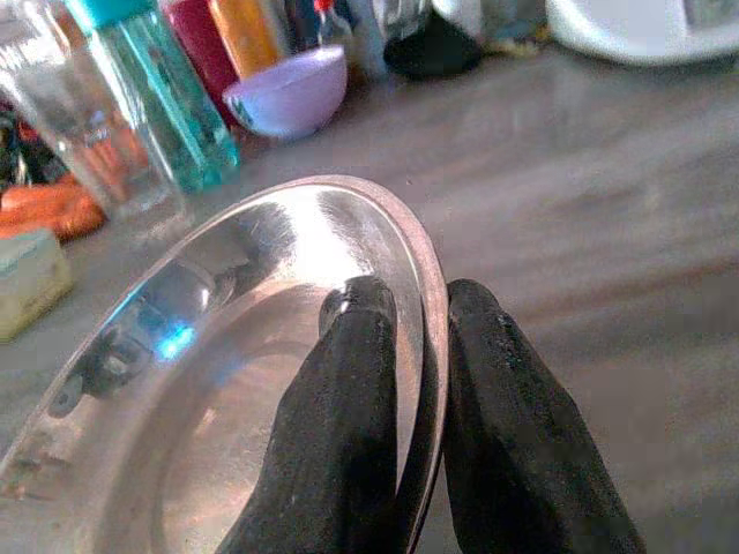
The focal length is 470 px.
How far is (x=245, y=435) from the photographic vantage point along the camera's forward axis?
148mm

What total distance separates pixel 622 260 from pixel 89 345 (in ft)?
0.642

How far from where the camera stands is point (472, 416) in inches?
2.56

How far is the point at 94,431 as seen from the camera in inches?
6.58

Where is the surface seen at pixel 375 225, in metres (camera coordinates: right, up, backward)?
(0.001, 0.012, -0.127)

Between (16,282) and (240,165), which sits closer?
(16,282)

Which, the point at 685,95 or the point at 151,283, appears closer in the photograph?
the point at 151,283

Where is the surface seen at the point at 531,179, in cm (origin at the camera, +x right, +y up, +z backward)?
(7.7, 4.4, -22.3)

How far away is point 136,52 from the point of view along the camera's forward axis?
0.384 metres

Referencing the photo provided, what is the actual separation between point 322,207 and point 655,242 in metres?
0.114

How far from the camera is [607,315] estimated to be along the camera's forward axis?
0.142m

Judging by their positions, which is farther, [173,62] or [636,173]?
[173,62]

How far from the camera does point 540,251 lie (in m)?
0.177

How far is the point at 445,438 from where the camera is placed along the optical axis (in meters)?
0.072

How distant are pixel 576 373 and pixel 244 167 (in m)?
0.379

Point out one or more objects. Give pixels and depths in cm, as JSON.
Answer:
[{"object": "plate", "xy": [231, 382], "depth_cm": 16.6}]

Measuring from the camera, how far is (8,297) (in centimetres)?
31.1
